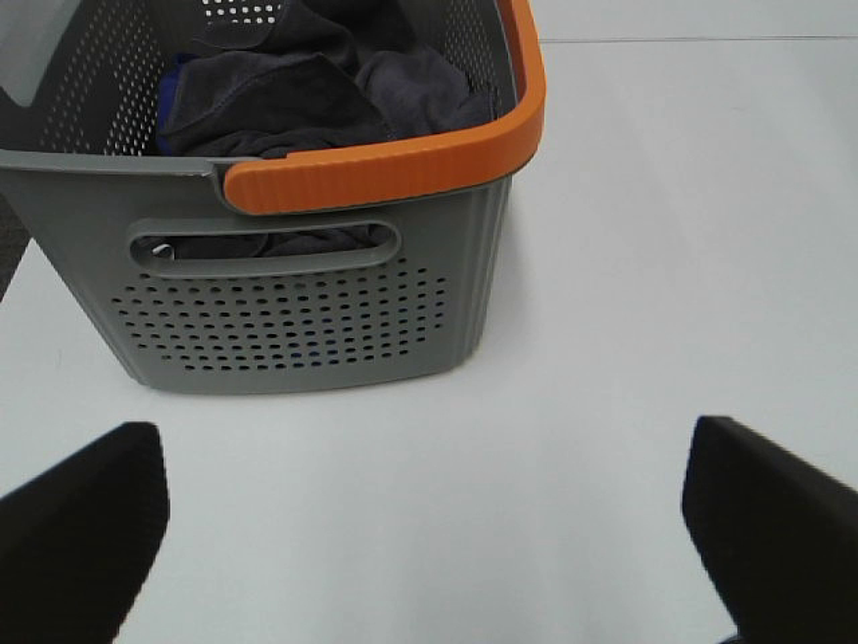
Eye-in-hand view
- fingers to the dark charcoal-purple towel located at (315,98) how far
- 0.341 m
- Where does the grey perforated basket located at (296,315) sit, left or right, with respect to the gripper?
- left
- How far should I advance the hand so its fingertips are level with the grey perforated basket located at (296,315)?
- 0.215 m
